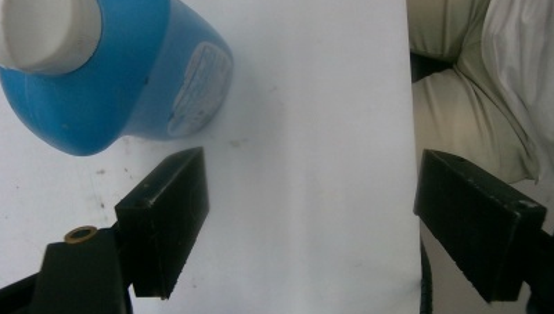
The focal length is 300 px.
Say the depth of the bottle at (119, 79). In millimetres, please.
104 mm
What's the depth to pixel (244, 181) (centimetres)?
27.7 cm
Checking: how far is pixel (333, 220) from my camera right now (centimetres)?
28.2 cm
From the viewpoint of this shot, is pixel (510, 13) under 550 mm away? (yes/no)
Yes
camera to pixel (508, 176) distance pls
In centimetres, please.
39.0 cm
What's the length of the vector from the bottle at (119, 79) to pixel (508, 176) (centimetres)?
46.4 cm
